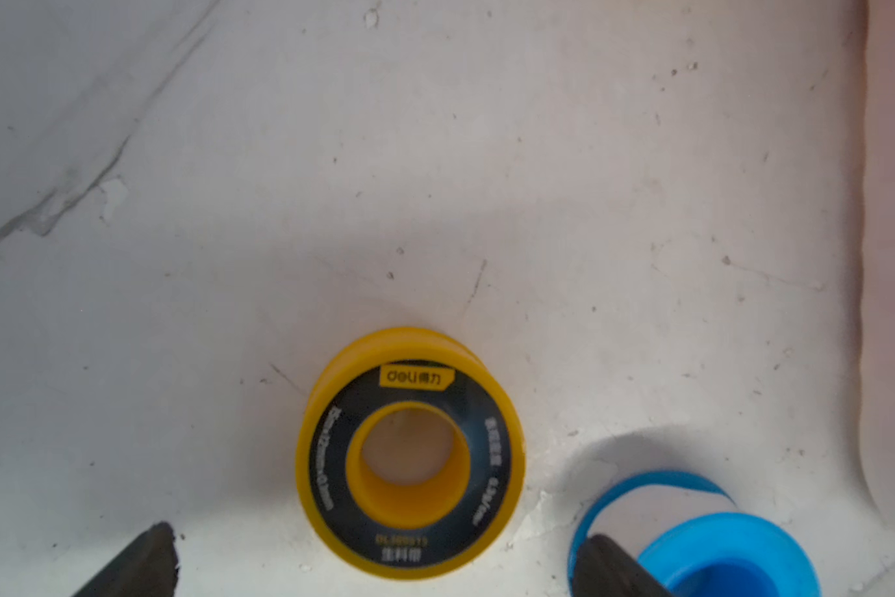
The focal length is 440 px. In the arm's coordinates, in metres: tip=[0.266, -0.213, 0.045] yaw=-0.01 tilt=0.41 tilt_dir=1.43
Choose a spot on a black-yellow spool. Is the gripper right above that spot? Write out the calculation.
Black-yellow spool: pixel (409, 454)
Where the gripper would land: (389, 534)
Gap right in the picture: about 0.007 m
Gap up in the picture: about 0.012 m
Picture right, in the arm's axes = (cos(yaw), sin(yaw)) = (cos(-0.01), sin(-0.01)) = (1.000, -0.010)
Picture up, in the arm's axes = (-sin(yaw), cos(yaw)) = (0.010, 1.000)
Move = gap right * picture right + gap up * picture up = 0.007 * (1.000, -0.010) + 0.012 * (0.010, 1.000) = (0.007, 0.012) m
Goal = tip + move = (0.266, -0.213) + (0.007, 0.012) = (0.273, -0.201) m
Length of the move = sqrt(0.007^2 + 0.012^2) = 0.014 m
Lined up (within 0.02 m)? 0.014 < 0.02, so yes
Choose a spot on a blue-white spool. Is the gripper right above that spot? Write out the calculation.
Blue-white spool: pixel (736, 583)
Where the gripper would land: (389, 534)
Gap right in the picture: about 0.094 m
Gap up in the picture: about -0.019 m
Picture right, in the arm's axes = (cos(yaw), sin(yaw)) = (cos(-0.01), sin(-0.01)) = (1.000, -0.010)
Picture up, in the arm's axes = (-sin(yaw), cos(yaw)) = (0.010, 1.000)
Move = gap right * picture right + gap up * picture up = 0.094 * (1.000, -0.010) + (-0.019) * (0.010, 1.000) = (0.094, -0.020) m
Goal = tip + move = (0.266, -0.213) + (0.094, -0.020) = (0.360, -0.233) m
Length of the move = sqrt(0.094^2 + (-0.020)^2) = 0.096 m
Lined up (within 0.02 m)? 0.096 >= 0.02, so no
